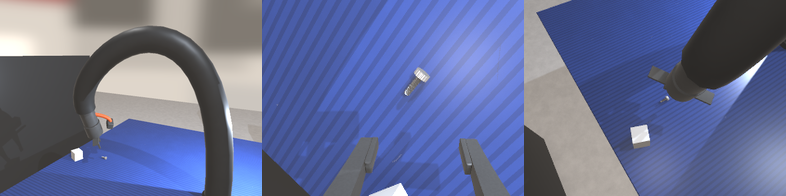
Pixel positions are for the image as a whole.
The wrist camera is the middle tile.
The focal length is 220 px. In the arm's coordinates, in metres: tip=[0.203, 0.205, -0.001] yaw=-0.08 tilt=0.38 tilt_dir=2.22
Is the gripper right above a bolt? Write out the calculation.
Bolt: at (416, 82)
Where the gripper would land: (445, 104)
Offset right in the picture ~ -0.021 m
Offset up in the picture ~ 0.017 m
Picture right, in the arm's axes = (cos(yaw), sin(yaw)) = (cos(-0.08), sin(-0.08)) = (0.997, -0.080)
Picture up, in the arm's axes = (-sin(yaw), cos(yaw)) = (0.080, 0.997)
Move = offset right * picture right + offset up * picture up = -0.021 * (0.997, -0.080) + 0.017 * (0.080, 0.997) = (-0.020, 0.019) m
Goal = tip + move = (0.203, 0.205) + (-0.020, 0.019) = (0.183, 0.224) m
Distance to move = sqrt((-0.020)**2 + 0.019**2) = 0.028 m
Lined up (within 0.02 m)? 0.028 >= 0.02, so no
